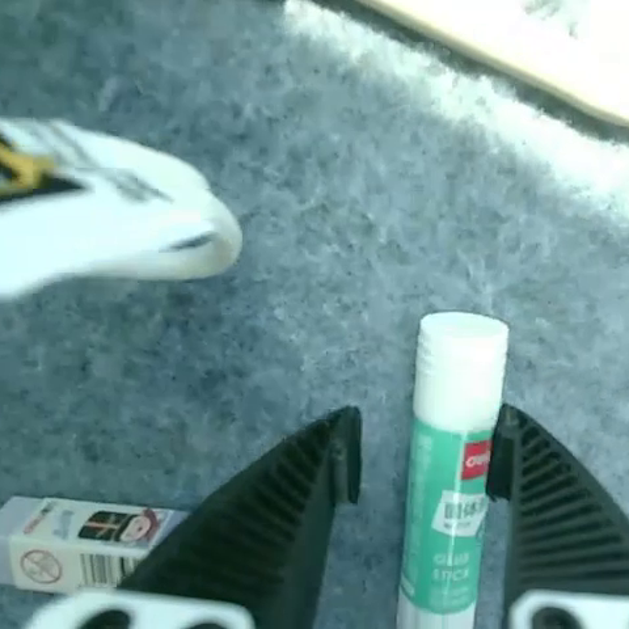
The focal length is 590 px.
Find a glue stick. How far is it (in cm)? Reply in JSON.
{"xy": [460, 361], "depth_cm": 12.6}
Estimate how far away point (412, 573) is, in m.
0.14
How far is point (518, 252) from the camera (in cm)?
13.7
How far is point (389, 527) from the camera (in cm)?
15.6
